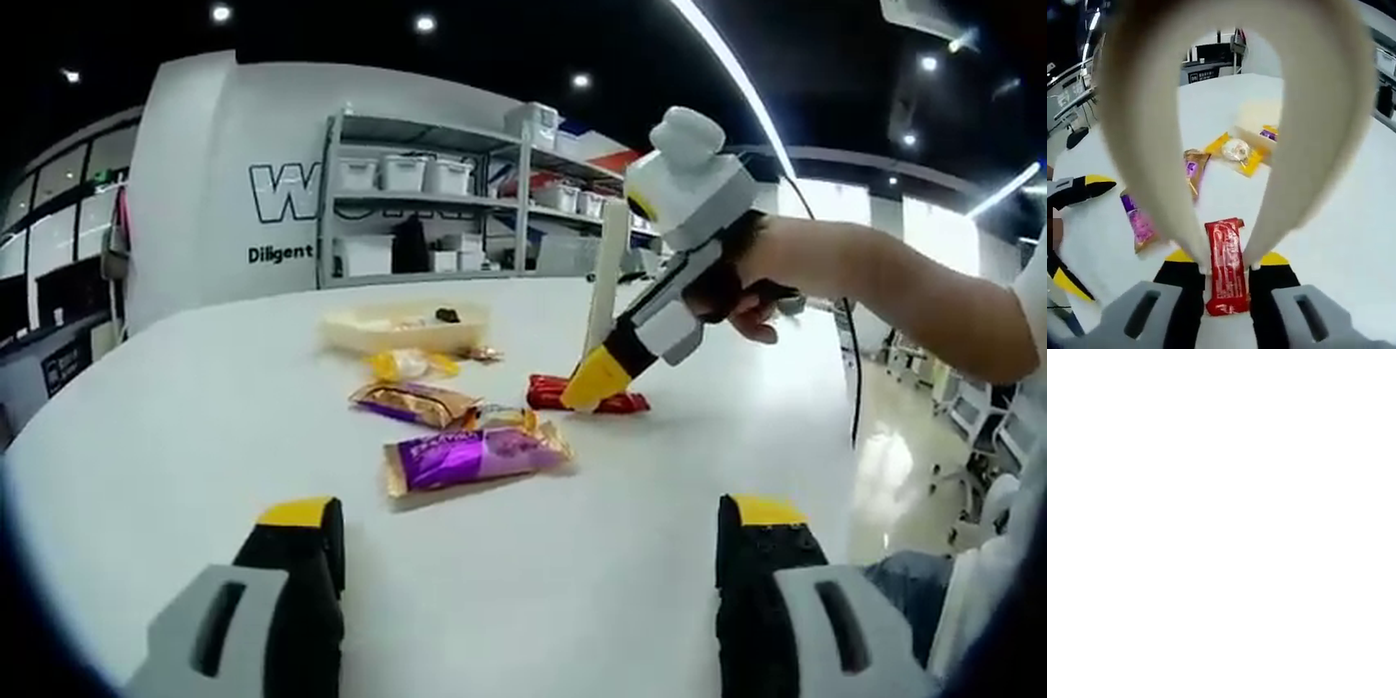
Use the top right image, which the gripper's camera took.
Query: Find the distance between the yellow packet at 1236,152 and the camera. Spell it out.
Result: Two hundred two millimetres.
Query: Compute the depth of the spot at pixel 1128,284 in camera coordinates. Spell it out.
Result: Ninety-seven millimetres.
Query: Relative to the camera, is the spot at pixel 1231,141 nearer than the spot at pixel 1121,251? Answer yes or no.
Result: No.
